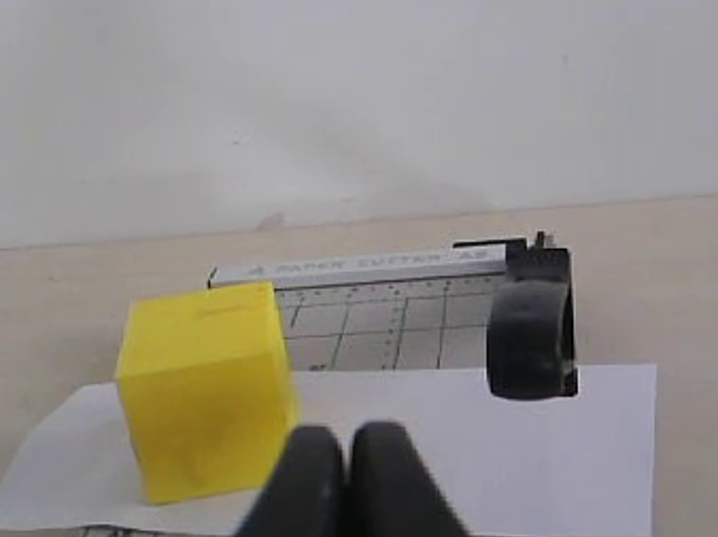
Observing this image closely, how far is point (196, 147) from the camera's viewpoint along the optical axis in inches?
28.00

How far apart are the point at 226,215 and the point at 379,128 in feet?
0.432

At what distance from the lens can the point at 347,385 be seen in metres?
0.467

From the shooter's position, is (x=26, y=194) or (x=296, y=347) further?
(x=26, y=194)

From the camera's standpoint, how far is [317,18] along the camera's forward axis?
0.651m

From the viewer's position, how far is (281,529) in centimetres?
9.2

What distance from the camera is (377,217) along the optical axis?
71.2 centimetres

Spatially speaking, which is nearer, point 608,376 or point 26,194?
point 608,376

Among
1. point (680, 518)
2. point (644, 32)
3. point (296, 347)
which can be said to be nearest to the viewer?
point (680, 518)

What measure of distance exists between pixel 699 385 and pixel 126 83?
41.6 cm

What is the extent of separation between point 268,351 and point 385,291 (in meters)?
0.160

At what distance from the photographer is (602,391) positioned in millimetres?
429

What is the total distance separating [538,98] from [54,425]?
0.351 metres

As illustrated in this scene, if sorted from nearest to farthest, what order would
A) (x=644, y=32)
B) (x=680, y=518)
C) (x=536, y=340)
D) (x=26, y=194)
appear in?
(x=536, y=340) → (x=680, y=518) → (x=644, y=32) → (x=26, y=194)

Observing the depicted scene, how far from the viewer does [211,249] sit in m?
0.719

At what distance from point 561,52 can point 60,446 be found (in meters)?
0.371

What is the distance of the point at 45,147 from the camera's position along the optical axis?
73.3 centimetres

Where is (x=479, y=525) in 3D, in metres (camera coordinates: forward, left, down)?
(0.377, -0.042, 0.091)

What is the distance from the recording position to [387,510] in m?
0.095

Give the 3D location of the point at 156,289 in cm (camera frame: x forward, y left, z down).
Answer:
(68.1, 13.2, 1.4)

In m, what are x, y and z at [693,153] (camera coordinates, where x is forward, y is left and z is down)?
(0.651, -0.208, -0.071)

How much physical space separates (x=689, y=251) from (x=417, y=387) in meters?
0.228

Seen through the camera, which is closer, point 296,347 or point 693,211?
point 296,347
